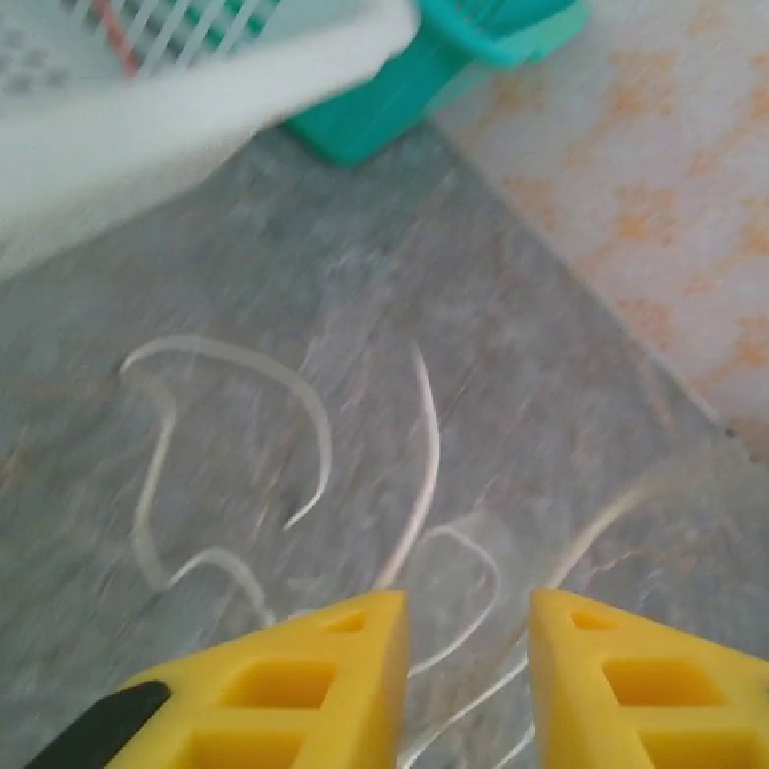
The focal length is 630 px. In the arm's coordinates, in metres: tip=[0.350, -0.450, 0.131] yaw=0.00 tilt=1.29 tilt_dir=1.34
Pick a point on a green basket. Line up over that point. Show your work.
Green basket: at (436, 72)
Spot straight below the gripper: (208, 760)
Gap right in the image ~ -0.004 m
Gap up in the image ~ 0.240 m
Image right, in the arm's axes = (cos(yaw), sin(yaw)) = (cos(0.00), sin(0.00)) = (1.000, 0.000)
Image up, in the arm's axes = (-sin(yaw), cos(yaw)) = (0.000, 1.000)
Move = gap right * image right + gap up * image up = -0.004 * (1.000, 0.000) + 0.240 * (0.000, 1.000) = (-0.004, 0.240) m
Goal = tip + move = (0.350, -0.450) + (-0.004, 0.240) = (0.346, -0.210) m
Distance to move = sqrt((-0.004)**2 + 0.240**2) = 0.240 m
Lined up before moving (within 0.02 m)? 0.240 >= 0.02, so no
